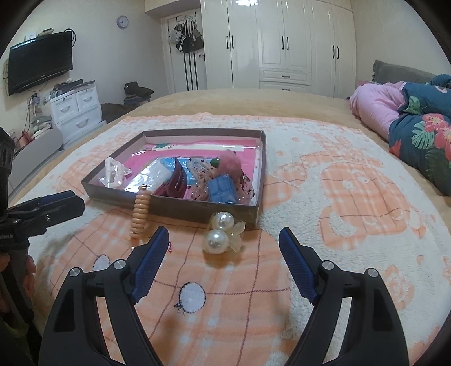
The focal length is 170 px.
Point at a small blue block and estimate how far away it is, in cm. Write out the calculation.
Position in the image: (221, 190)
Endpoints: (207, 191), (234, 188)
Apparent span = sqrt((234 - 207)^2 + (191 - 188)^2) = 27 px
Actual span ≈ 3.2 cm
Depth = focal length * actual span / apparent span = 170 * 3.2 / 27 = 20.1 cm
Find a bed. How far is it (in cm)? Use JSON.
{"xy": [253, 101], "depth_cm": 82.4}
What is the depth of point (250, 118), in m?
0.527
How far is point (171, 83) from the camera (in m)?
2.890
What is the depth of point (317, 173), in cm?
26.6
